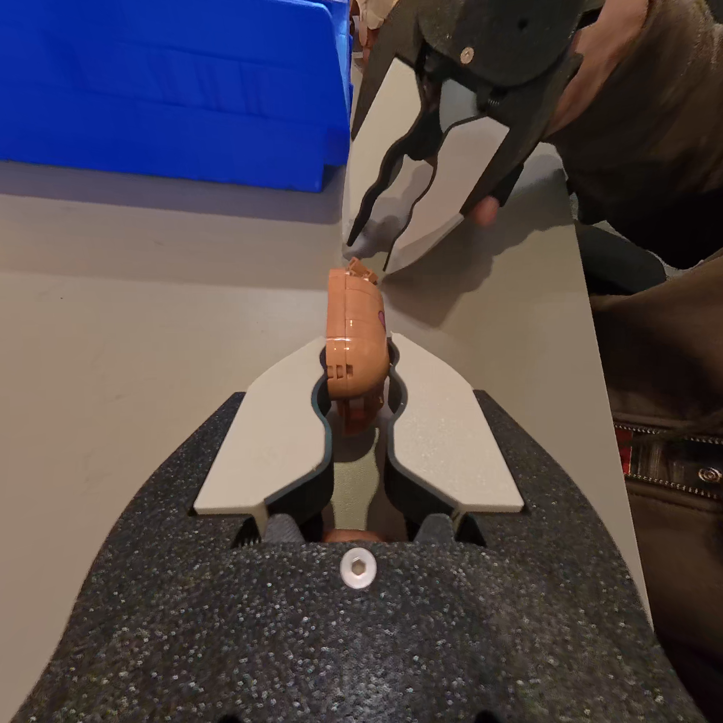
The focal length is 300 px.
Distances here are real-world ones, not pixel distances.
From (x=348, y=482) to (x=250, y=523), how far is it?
0.092m

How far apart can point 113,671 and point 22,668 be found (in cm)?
13.2

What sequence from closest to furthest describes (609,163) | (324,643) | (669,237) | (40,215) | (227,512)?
(324,643)
(227,512)
(40,215)
(609,163)
(669,237)

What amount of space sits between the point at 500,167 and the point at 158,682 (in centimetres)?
20.1

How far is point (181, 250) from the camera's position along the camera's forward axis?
0.197 metres

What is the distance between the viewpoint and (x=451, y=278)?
216mm

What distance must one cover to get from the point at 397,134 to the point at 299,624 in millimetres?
202

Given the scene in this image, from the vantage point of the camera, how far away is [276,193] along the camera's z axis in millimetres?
230

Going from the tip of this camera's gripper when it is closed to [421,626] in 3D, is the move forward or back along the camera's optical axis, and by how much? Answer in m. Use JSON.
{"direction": "back", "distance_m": 0.101}

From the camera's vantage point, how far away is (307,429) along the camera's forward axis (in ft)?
0.264

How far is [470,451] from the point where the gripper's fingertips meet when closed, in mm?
81

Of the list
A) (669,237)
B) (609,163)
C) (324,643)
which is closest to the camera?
(324,643)

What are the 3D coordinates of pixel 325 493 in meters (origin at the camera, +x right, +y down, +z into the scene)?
(-0.009, 0.032, 0.075)

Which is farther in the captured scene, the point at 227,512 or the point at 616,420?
the point at 616,420

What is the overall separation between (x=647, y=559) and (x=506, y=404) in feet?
0.396

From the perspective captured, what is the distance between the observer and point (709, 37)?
0.582ft

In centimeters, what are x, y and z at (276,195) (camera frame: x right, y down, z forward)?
(-6.4, -12.6, 22.9)

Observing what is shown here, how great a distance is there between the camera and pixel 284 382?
0.321 ft

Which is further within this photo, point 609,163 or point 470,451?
point 609,163

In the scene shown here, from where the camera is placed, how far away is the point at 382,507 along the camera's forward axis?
0.480 ft

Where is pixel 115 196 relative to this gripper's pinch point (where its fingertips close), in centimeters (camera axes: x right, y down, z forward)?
(-16.8, -10.4, 6.4)

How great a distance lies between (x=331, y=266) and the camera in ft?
0.678

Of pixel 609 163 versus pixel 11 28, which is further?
pixel 609 163

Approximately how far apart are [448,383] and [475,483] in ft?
0.118

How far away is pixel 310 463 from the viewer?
2.83 inches

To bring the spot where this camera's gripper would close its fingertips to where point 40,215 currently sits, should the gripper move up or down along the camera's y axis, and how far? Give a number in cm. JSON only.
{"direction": "up", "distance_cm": 8.3}

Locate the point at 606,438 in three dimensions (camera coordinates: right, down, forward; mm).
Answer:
(143, 45, 177)
